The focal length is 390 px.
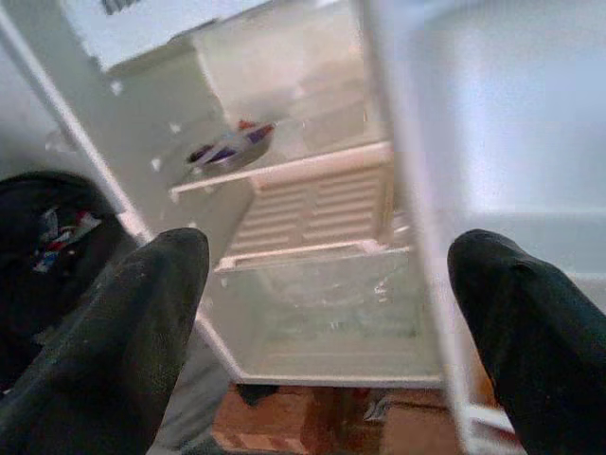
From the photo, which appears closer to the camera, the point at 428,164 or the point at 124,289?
the point at 124,289

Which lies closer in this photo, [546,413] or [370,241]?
[546,413]

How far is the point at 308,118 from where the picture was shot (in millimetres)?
626

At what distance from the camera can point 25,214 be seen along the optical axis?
976mm

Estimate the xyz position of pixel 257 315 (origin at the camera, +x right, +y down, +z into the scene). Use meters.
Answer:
(-0.104, 0.183, 0.819)

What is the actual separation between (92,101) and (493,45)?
49.3 centimetres

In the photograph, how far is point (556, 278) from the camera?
7.2 cm

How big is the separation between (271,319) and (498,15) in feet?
2.328

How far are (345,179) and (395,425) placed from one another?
45.4 centimetres

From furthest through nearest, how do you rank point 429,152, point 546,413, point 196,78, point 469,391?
point 196,78 → point 469,391 → point 429,152 → point 546,413

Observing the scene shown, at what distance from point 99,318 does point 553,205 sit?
0.348 m

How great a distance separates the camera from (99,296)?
6.6 cm

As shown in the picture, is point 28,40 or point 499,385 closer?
point 499,385

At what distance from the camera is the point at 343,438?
33.44 inches

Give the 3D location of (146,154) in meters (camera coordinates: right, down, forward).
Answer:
(-0.245, -0.114, 0.589)

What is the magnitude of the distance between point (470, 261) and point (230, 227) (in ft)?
2.300

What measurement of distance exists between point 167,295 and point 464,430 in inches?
19.60

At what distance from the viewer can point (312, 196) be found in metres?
0.752

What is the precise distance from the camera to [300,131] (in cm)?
59.9

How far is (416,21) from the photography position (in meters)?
0.218

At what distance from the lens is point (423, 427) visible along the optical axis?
63.9 centimetres

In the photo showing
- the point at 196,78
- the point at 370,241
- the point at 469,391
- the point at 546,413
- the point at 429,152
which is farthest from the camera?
the point at 196,78

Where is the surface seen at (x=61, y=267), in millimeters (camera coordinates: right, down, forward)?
(-587, 92, 915)
